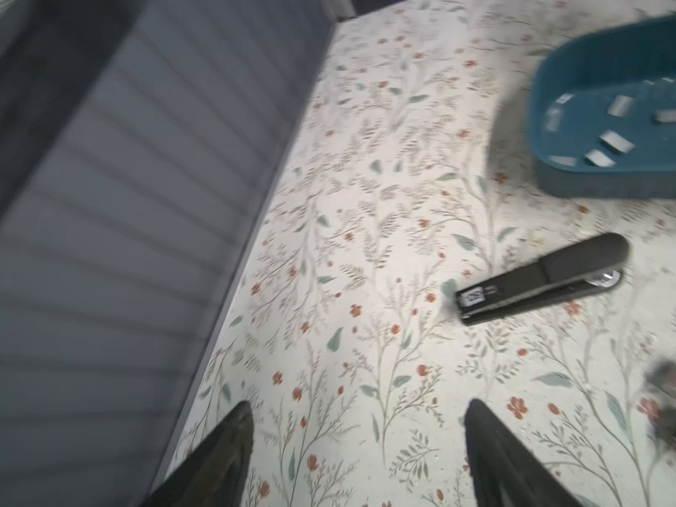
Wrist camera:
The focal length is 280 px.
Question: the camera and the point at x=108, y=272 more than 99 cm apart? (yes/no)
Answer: no

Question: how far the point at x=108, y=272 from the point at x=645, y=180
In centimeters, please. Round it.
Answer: 60

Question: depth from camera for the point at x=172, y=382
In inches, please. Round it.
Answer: 19

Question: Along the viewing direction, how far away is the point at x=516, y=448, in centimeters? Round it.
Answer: 7

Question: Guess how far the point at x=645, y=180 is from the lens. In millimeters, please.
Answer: 229

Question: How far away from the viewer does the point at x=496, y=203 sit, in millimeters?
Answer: 336

